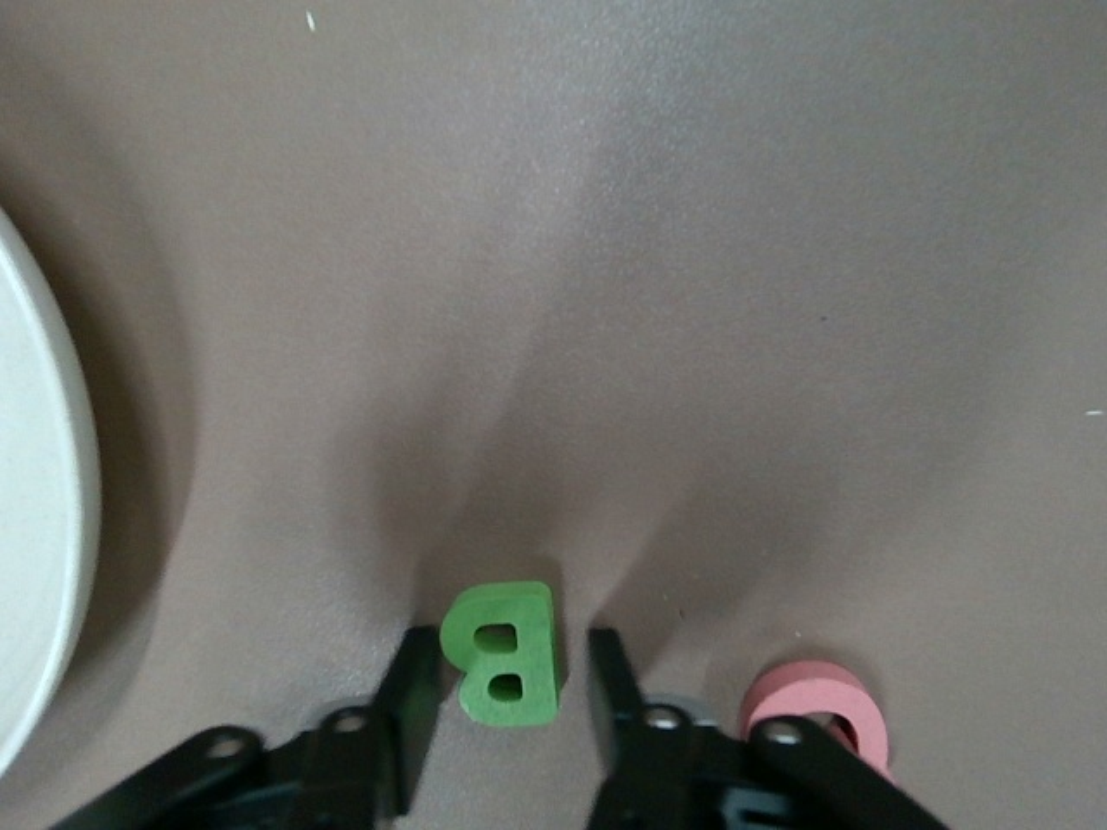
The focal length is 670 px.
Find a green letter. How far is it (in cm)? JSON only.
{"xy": [497, 626], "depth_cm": 15.1}
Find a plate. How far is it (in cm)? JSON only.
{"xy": [66, 561], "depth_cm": 12.7}
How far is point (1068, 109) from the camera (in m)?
0.134
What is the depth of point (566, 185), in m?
0.140
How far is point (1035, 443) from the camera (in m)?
0.144
